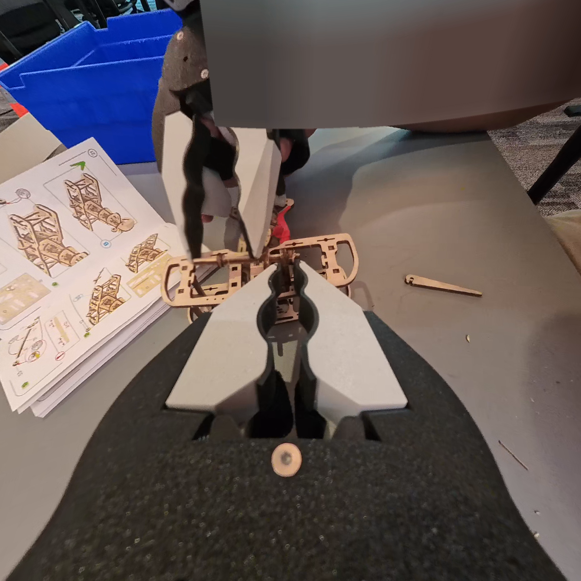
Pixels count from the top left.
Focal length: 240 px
For this image, determine the depth of the surface at 297,175. (in cm) Format: JSON
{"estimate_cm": 28.1}
Estimate the camera's range to the surface at 300,316. (in cm) Format: JSON
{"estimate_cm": 10.9}
How distant is the surface at 326,570 from the surface at 8,219 in cm? Format: JSON
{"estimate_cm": 29.5}
What distance separates the surface at 8,219 from the camera in cm? Format: JSON
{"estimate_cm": 19.4}
Is the surface at 326,570 or is the surface at 263,210 the farther one from the camera? Format: JSON
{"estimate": "surface at 263,210"}
distance from camera to the surface at 420,268 in cm? Format: JSON
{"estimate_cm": 20.0}
distance from camera to the surface at 77,262 in cm? Format: JSON
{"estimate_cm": 22.1}
